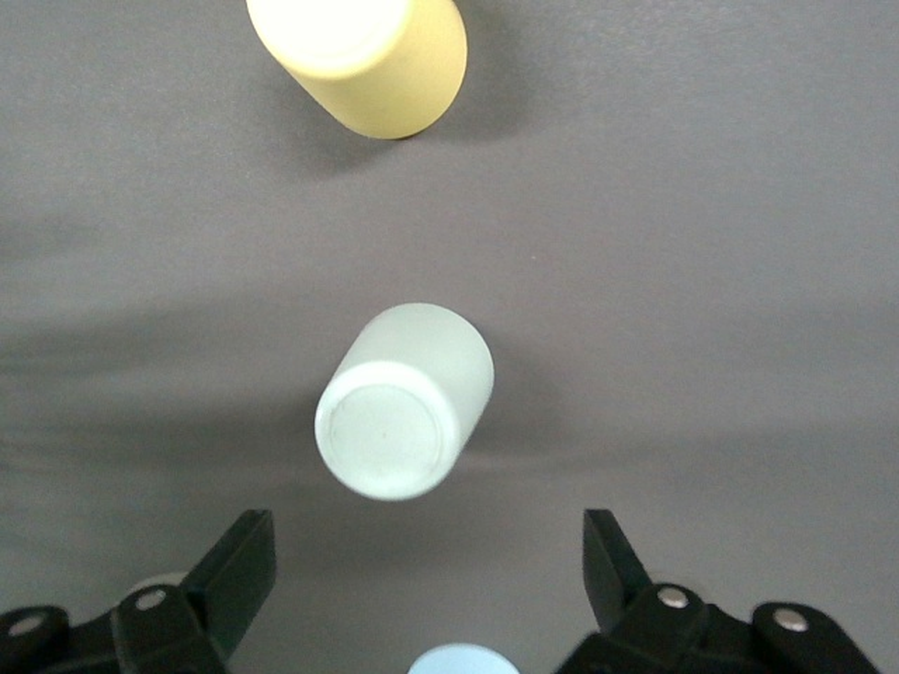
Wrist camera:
### From the tips of the fingers, how far is it to the yellow cup? Use m. Round it. Leave out the unit.
0.15

